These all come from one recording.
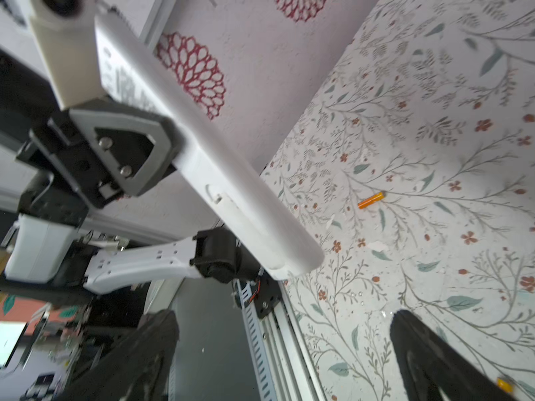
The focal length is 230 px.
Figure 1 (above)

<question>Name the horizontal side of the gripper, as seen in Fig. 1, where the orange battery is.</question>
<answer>Right.</answer>
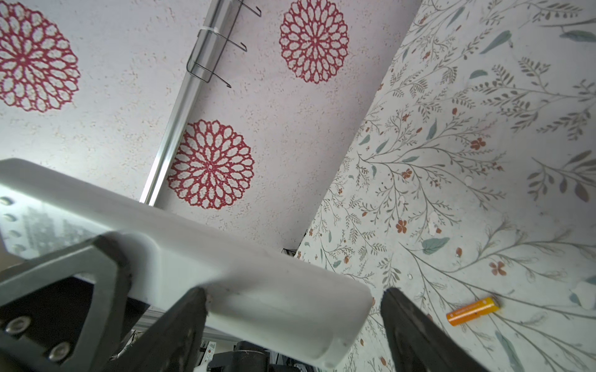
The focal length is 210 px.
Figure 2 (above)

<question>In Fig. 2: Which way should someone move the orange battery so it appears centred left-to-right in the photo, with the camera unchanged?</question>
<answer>Left.</answer>
